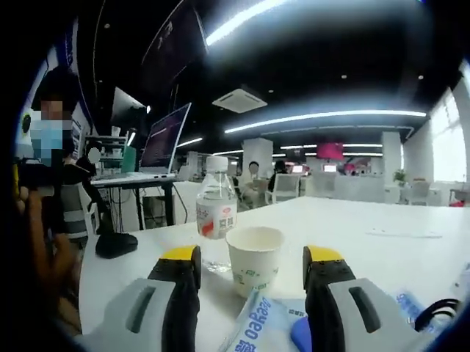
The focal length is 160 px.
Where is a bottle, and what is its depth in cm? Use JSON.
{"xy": [216, 199], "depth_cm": 19.9}
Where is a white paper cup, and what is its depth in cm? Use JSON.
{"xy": [261, 259], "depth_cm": 14.0}
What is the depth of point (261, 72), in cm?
234.8
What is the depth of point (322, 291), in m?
0.055
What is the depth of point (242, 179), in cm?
360.1
